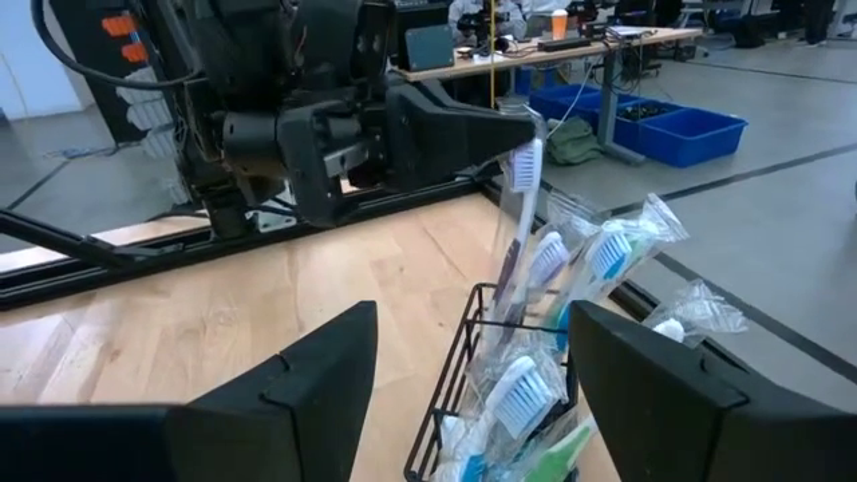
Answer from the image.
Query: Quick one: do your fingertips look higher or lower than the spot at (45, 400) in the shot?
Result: Higher.
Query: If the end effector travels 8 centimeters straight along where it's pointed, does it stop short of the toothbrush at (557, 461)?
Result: No.
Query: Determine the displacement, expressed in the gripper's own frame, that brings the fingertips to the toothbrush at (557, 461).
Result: 4.6 centimeters right / 10.2 centimeters down / 4.8 centimeters forward.
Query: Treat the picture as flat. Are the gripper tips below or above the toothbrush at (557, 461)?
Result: Above.
